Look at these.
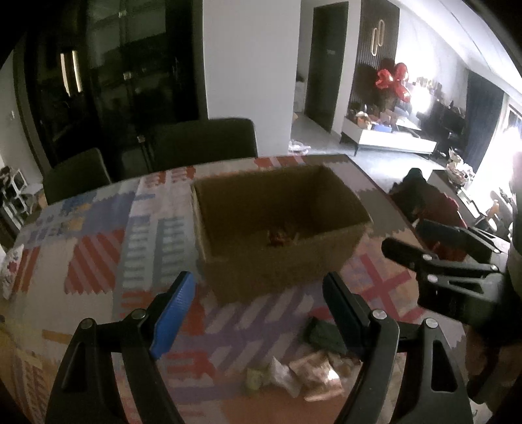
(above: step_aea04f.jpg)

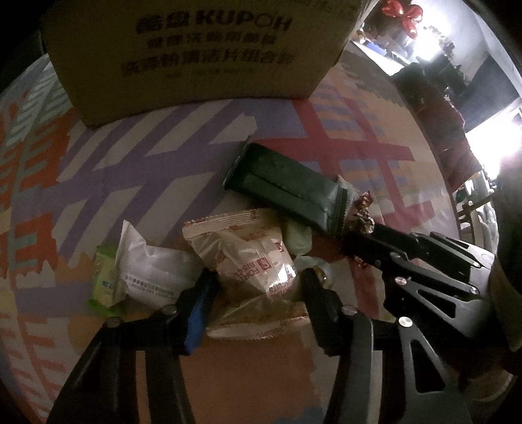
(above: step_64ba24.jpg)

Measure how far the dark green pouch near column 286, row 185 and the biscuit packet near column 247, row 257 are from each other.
My estimate is 61 mm.
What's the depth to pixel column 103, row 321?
Roughly 96 mm from the viewpoint.
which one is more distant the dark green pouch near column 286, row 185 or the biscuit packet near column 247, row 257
The dark green pouch is further.
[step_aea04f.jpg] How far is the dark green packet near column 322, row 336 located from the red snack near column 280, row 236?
That's roughly 201 mm.
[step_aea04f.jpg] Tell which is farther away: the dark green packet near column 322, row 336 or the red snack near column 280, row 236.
The red snack is the more distant one.
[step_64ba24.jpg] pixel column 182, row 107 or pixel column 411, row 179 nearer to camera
The closer one is pixel column 182, row 107.
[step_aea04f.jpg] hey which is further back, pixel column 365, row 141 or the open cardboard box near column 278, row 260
Pixel column 365, row 141 is further.
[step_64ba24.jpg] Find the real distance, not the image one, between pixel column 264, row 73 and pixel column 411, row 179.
They're about 224 mm apart.
